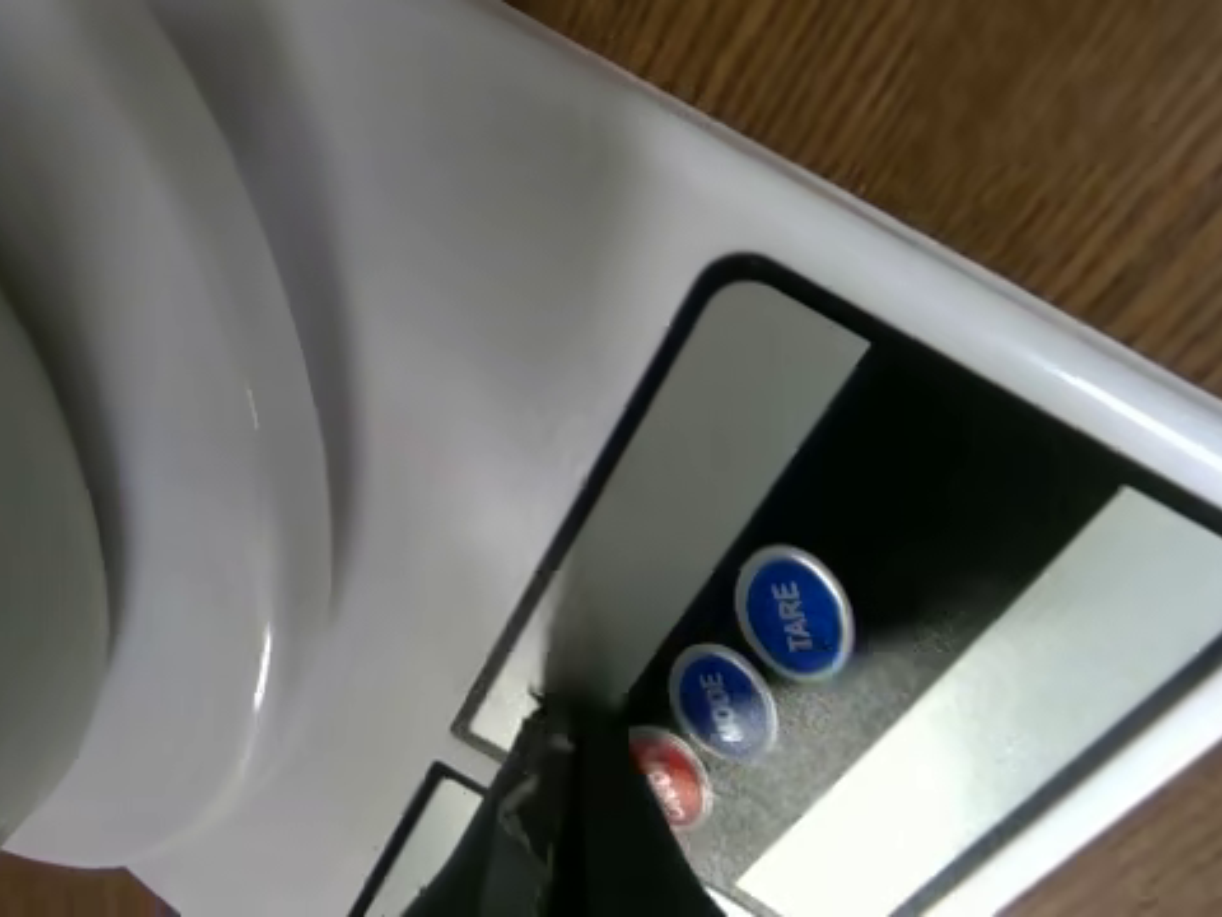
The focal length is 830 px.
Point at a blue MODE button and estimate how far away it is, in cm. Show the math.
Pixel: (714, 701)
Endpoints: (678, 658), (768, 748)
Apparent size = sqrt((768 - 678)^2 + (748 - 658)^2) = 127 px
True size ≈ 1.4 cm
Depth = focal length * true size / apparent size = 830 * 1.4 / 127 = 9.1 cm
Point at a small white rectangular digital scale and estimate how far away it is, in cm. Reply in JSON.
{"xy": [996, 334], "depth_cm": 6.7}
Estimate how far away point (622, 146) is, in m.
0.071
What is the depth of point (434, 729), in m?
0.104
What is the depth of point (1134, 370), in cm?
6.7
